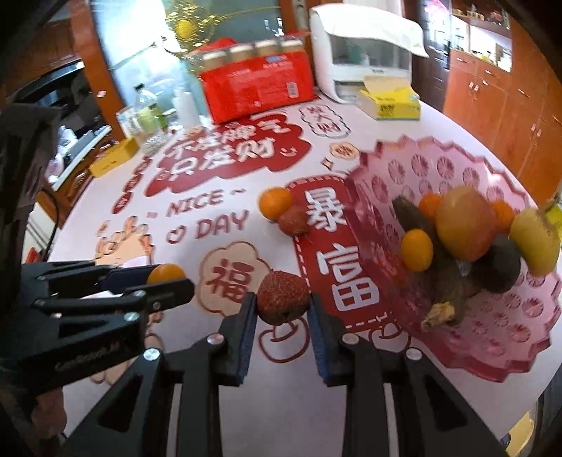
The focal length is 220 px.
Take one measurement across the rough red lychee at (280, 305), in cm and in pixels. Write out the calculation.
Real size ≈ 3.1 cm
Edges: (275, 326), (290, 273)
Size in pixels = sqrt((290 - 275)^2 + (326 - 273)^2) = 55 px
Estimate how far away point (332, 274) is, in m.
0.196
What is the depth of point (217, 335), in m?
0.079
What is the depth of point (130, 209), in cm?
32.2
